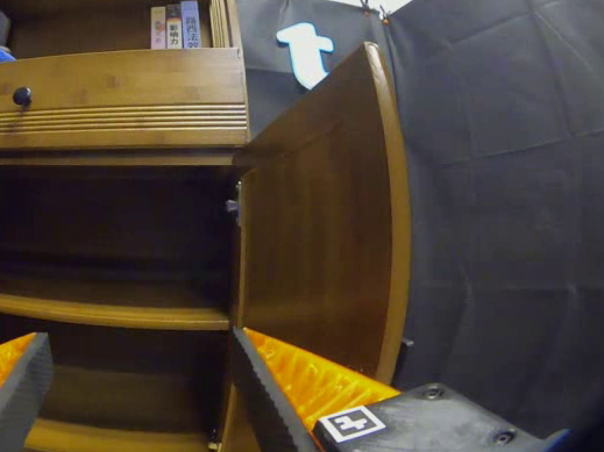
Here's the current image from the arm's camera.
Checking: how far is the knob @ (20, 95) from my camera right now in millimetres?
338 millimeters

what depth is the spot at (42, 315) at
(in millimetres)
388 millimeters

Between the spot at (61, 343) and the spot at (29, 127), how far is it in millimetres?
593 millimeters

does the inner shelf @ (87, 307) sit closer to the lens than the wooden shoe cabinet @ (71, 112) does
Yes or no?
No

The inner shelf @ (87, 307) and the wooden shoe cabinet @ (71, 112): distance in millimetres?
309 millimeters

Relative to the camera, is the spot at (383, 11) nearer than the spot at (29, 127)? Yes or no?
No

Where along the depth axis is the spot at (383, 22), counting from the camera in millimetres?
1251 millimeters

